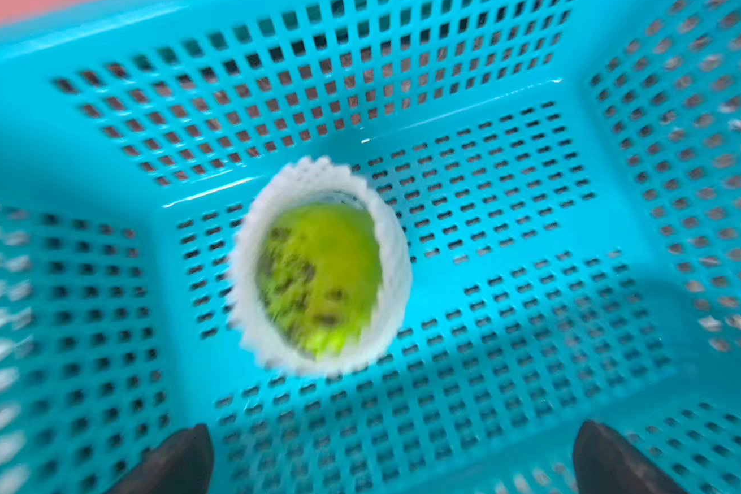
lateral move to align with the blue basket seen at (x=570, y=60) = right: 0.116 metres
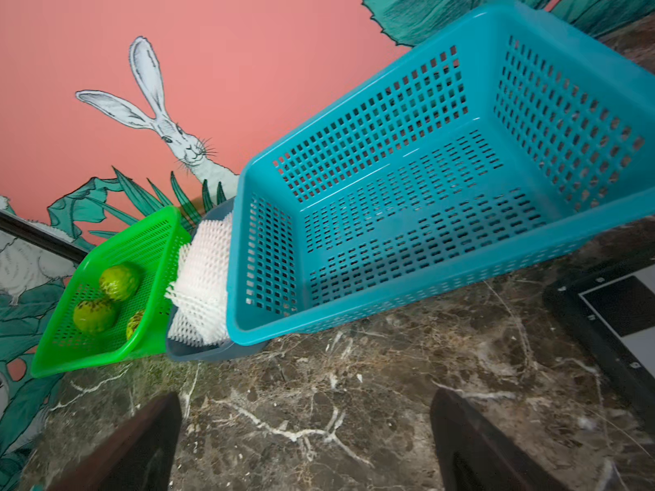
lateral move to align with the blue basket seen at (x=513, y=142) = right: 0.235 metres
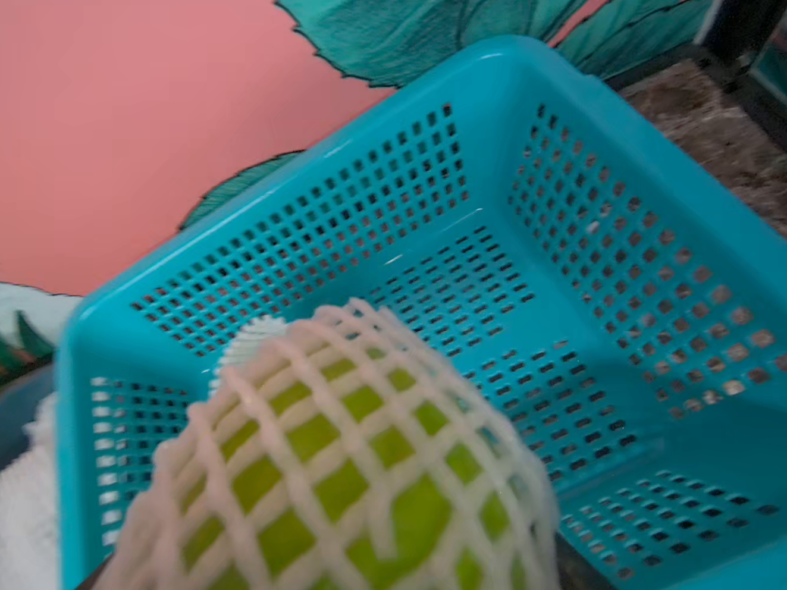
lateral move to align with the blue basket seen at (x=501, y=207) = right: 0.123 metres
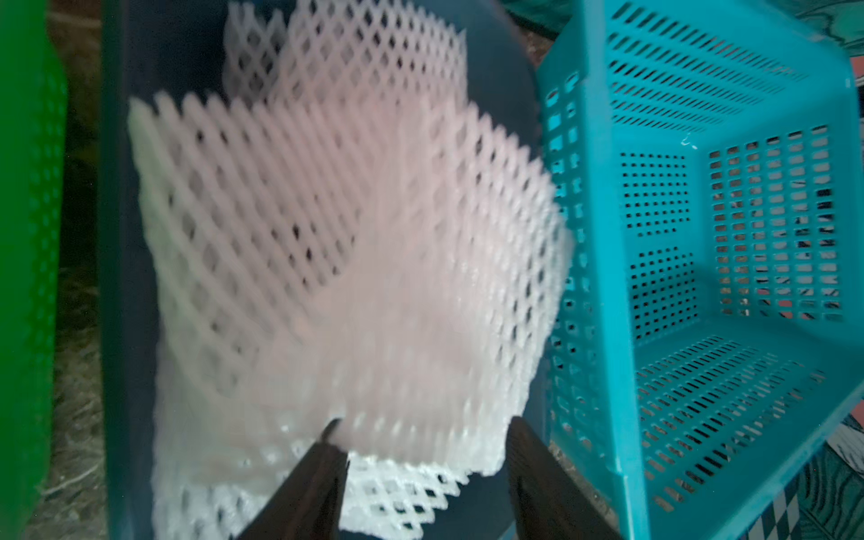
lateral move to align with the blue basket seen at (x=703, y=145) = right: 0.305 metres
